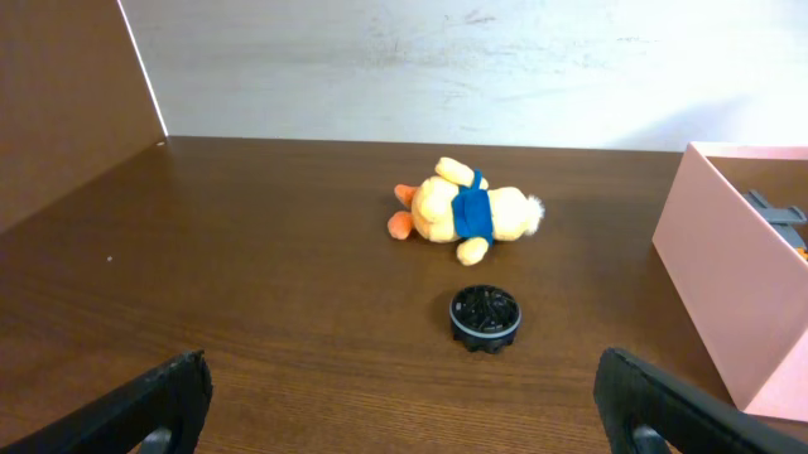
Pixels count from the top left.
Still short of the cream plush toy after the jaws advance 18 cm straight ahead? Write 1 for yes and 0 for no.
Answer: 1
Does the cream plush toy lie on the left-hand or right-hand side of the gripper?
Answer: right
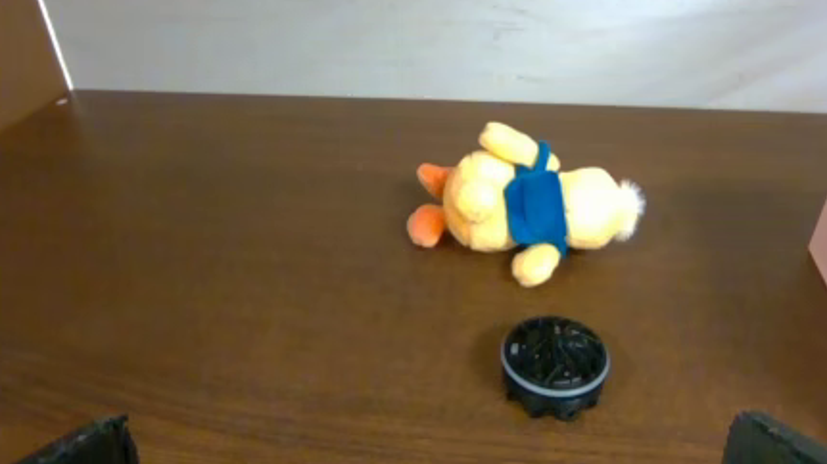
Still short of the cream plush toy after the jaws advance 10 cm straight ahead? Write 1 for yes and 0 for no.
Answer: 1
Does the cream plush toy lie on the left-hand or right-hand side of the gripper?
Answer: right
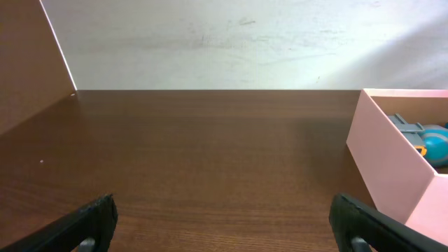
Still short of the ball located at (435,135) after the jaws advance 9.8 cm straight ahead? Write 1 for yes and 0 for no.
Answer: 1
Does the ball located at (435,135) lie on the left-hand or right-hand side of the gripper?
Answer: right
